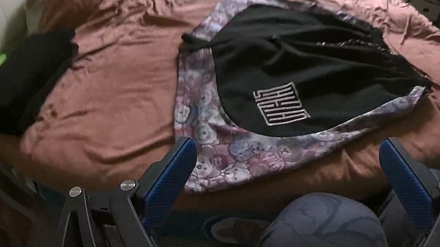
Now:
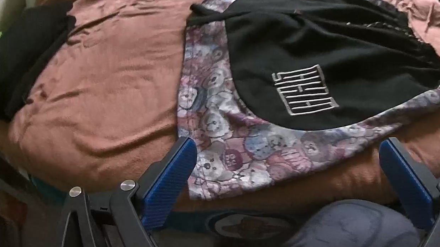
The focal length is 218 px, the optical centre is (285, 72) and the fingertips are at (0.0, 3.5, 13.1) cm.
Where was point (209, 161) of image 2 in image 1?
[200, 163]
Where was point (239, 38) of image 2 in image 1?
[224, 62]
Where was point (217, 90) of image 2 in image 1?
[206, 107]
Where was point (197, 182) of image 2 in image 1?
[191, 178]
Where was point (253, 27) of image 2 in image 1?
[236, 53]
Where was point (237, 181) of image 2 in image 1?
[223, 177]
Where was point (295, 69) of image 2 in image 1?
[273, 87]
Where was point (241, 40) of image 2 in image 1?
[226, 64]
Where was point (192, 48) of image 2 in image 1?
[184, 73]
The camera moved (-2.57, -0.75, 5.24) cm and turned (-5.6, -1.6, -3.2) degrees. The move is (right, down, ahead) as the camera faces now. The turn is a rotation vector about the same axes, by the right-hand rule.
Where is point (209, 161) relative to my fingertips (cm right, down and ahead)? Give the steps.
Match in image 1: (200, 163)
Lens distortion: too large to triangulate
Estimated depth ≈ 19.7 cm
Right of the camera ≈ -7.7 cm
Down from the camera ≈ 8.9 cm
From the fingertips = (right, down, depth) - fingertips = (-7.7, 8.9, 19.7) - (0.0, 3.5, 13.1) = (-7.7, 5.4, 6.6) cm
Between the fingers? no
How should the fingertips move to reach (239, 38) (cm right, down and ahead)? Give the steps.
Match in image 1: (224, 62)
Lens distortion: small
Corrected for the turn = (224, 62) rotated by (5.6, 1.6, 3.2) degrees = (231, 37)
Parallax in x = 231 - 239 = -8 px, too small to triangulate
Estimated depth ≈ 33.9 cm
Right of the camera ≈ -7.3 cm
Down from the camera ≈ -5.4 cm
From the fingertips = (right, down, depth) - fingertips = (-7.3, -5.4, 33.9) - (0.0, 3.5, 13.1) = (-7.3, -8.9, 20.8) cm
Between the fingers? no
